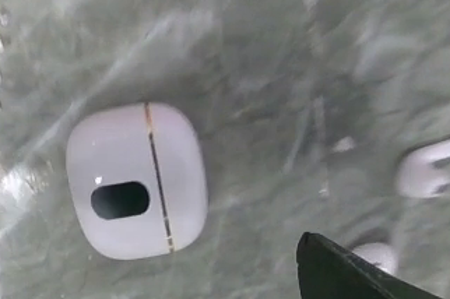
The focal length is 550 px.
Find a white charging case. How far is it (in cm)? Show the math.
Pixel: (137, 179)
Edge pixels: (122, 106), (152, 254)
Span in the image = √((152 − 122)² + (254 − 106)²) = 151 px
Physical span ≈ 5.1 cm
Distance from the camera = focal length × physical span ÷ span in the image = 550 × 5.1 ÷ 151 = 18.6 cm
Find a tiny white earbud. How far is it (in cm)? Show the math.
Pixel: (379, 250)
Edge pixels: (362, 244), (397, 265)
Span in the image = √((397 − 362)² + (265 − 244)²) = 41 px
Physical span ≈ 1.6 cm
Distance from the camera = focal length × physical span ÷ span in the image = 550 × 1.6 ÷ 41 = 21.5 cm
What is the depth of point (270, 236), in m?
0.214
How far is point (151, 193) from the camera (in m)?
0.178
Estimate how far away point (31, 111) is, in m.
0.189
